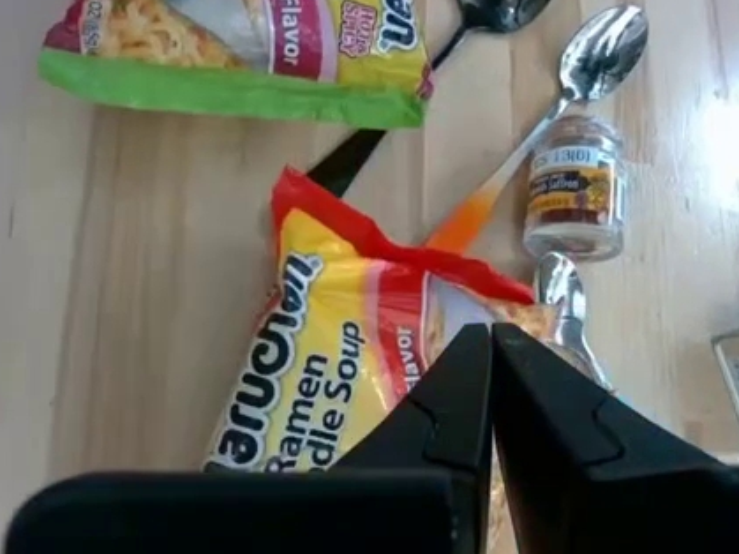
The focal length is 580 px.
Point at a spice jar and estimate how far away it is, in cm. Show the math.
Location: (581, 172)
Edges: (572, 256), (585, 117)
Apparent size = √((585 - 572)² + (256 - 117)²) = 140 px
True size ≈ 6.1 cm
Depth = focal length · true size / apparent size = 580 · 6.1 / 140 = 25.3 cm
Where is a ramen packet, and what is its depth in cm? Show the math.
Location: (263, 30)
Edges: (46, 36), (420, 36)
Apparent size = 420 - 46 = 374 px
True size ≈ 11.5 cm
Depth = focal length · true size / apparent size = 580 · 11.5 / 374 = 17.8 cm
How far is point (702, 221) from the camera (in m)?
0.30
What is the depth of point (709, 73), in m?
0.33
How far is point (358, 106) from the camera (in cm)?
20.0
